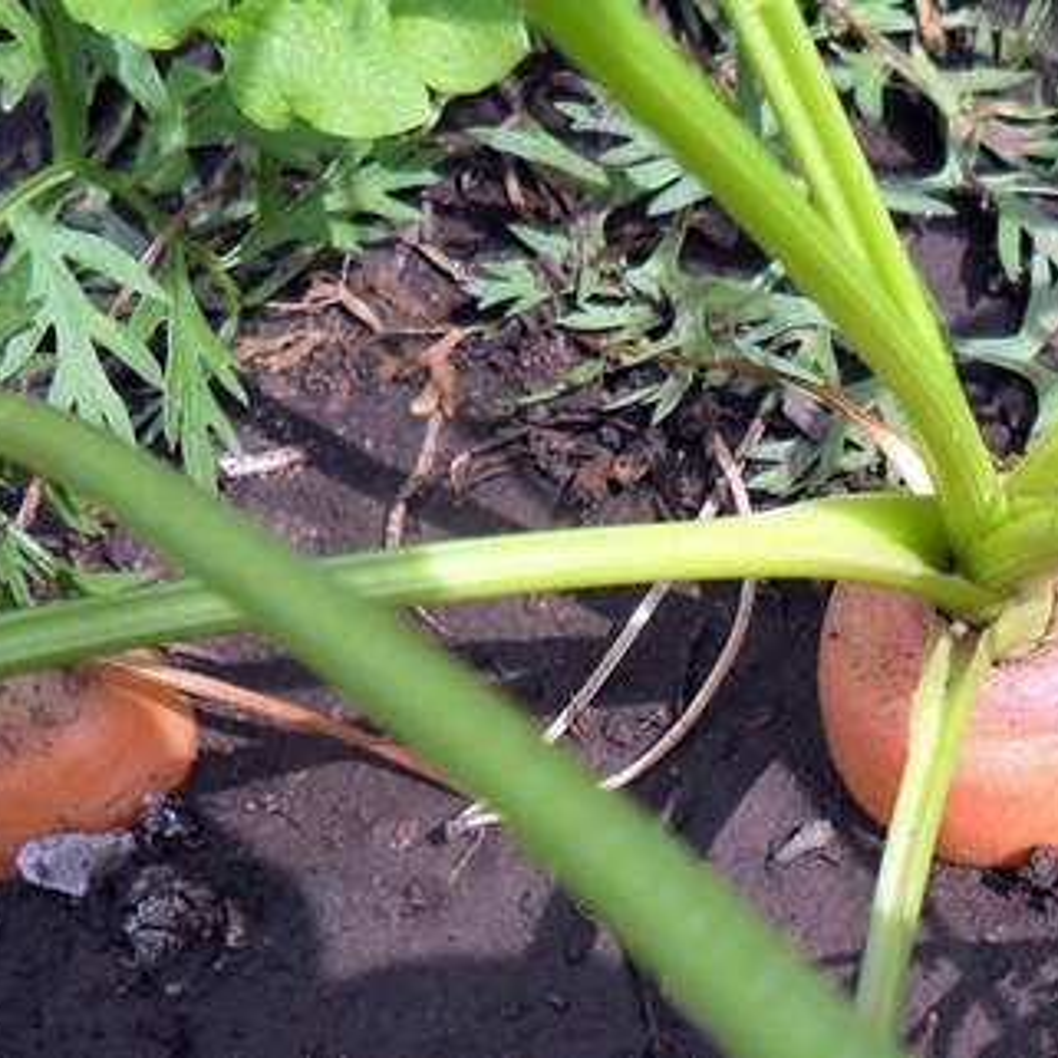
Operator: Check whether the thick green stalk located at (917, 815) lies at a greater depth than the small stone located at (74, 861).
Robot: nope
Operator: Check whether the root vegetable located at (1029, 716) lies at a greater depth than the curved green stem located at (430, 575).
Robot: yep
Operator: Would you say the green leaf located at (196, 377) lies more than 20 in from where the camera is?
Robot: nope
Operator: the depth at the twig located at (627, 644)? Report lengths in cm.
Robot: approximately 35.6 cm
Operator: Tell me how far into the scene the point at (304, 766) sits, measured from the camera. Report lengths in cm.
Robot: approximately 35.8 cm
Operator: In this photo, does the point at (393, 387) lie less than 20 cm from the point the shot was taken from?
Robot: nope
